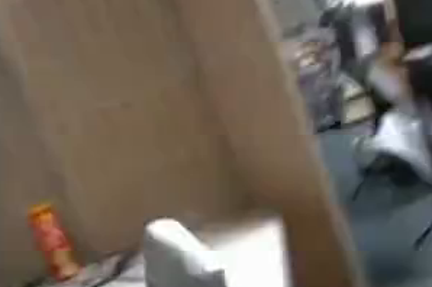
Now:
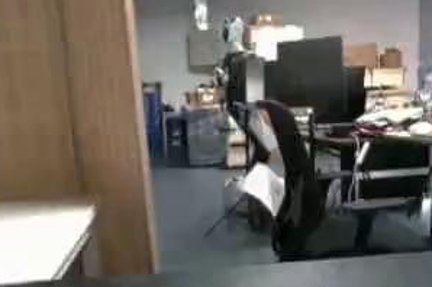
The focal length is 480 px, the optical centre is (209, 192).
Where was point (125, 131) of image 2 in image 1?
[289, 139]
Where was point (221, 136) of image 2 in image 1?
[333, 97]
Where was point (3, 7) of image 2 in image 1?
[136, 54]
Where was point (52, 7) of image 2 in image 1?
[178, 38]
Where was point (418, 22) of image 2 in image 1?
out of view
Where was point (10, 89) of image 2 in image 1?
[161, 126]
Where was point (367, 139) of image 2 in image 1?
out of view
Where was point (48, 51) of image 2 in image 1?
[184, 80]
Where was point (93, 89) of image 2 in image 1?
[241, 105]
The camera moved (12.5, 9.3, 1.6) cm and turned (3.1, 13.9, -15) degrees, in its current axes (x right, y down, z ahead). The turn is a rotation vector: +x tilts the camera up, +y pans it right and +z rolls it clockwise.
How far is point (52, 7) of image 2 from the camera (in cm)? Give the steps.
Match in image 1: (178, 38)
Lens distortion: small
Without the rotation = (178, 38) rotated by (-3.1, -13.9, 15) degrees = (99, 43)
Shift in x = 99 - 52 = 47 px
Pixels from centre = 99 - 209 = -110 px
Depth = (focal length · move right - pixels from centre · move ahead) / shift = (480 · 12.5 - (-110) · 1.6) / 47 = (6000 - (-176)) / 47 = 6176 / 47 = 131.4 cm
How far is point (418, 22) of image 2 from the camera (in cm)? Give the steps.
Match in image 1: out of view, so can't triangulate
Depth ≈ 627.3 cm
